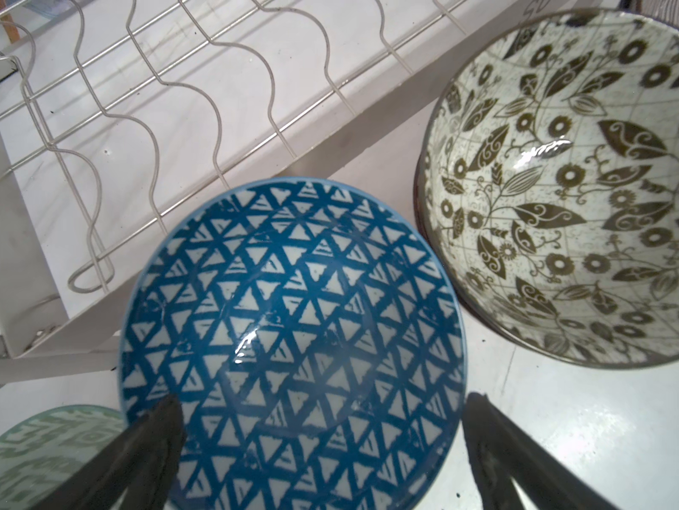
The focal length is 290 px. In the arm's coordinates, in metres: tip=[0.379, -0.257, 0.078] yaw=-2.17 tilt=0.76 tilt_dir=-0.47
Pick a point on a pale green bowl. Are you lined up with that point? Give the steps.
Pale green bowl: at (33, 450)
Where the gripper would land if it went straight down: (331, 390)
Gap right in the image ≈ -0.132 m
Gap up in the image ≈ -0.022 m
Image right, in the arm's axes = (cos(yaw), sin(yaw)) = (cos(-2.17), sin(-2.17)) = (-0.564, -0.826)
Image up, in the arm's axes = (-sin(yaw), cos(yaw)) = (0.826, -0.564)
Move = gap right * image right + gap up * image up = -0.132 * (-0.564, -0.826) + (-0.022) * (0.826, -0.564) = (0.056, 0.121) m
Goal = tip + move = (0.379, -0.257) + (0.056, 0.121) = (0.435, -0.136) m
Length of the move = sqrt(0.056^2 + 0.121^2) = 0.133 m
Lined up (within 0.02 m)? 0.133 >= 0.02, so no
